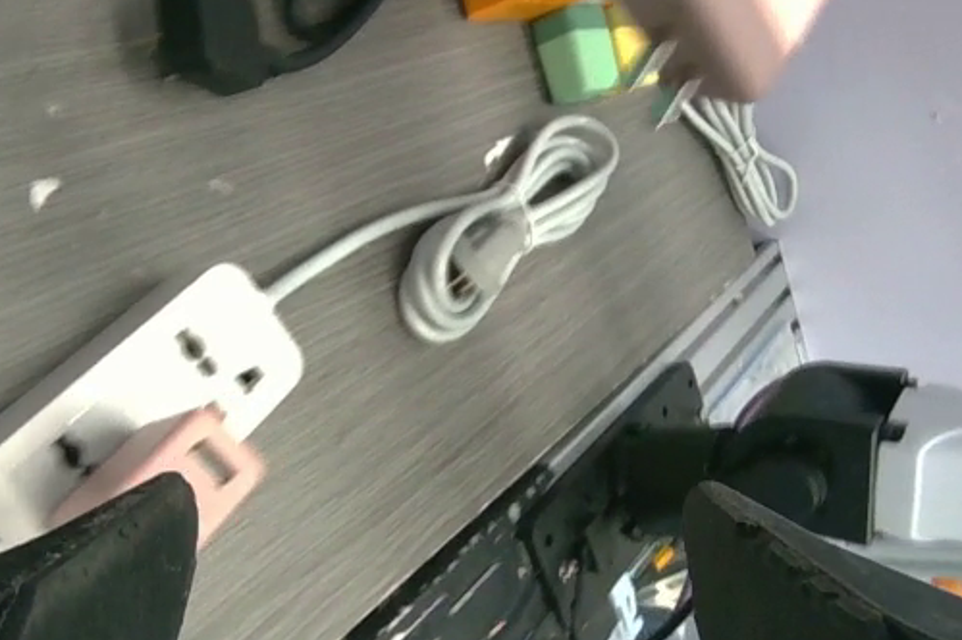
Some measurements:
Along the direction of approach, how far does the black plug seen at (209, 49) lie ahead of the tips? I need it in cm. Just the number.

16.6

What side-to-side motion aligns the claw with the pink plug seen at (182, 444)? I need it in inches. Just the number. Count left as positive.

2.4

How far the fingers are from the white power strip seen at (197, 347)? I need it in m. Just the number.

0.140

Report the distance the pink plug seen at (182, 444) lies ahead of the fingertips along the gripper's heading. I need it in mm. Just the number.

39

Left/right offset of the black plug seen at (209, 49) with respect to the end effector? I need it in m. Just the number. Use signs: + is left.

0.072

